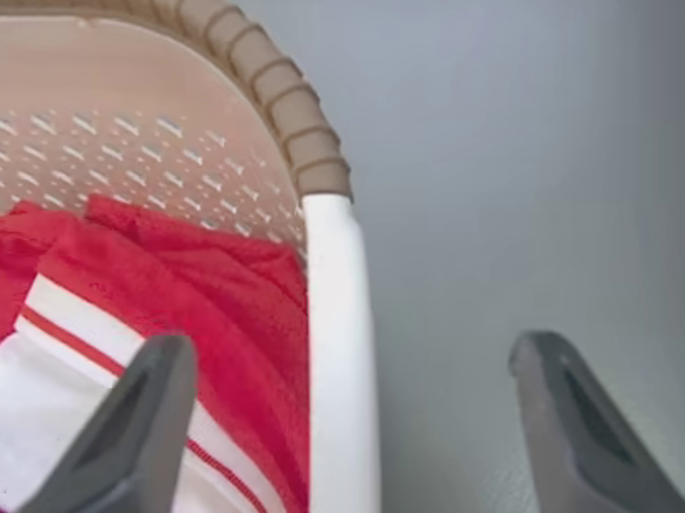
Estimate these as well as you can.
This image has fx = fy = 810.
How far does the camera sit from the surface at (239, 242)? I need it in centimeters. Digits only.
21.3
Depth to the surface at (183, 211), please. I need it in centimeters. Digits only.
21.3
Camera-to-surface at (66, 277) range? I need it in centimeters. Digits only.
20.3
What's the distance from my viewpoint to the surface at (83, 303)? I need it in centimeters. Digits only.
20.0
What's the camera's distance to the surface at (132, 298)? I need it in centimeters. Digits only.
20.2
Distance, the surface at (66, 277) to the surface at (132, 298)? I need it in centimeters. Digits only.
1.8
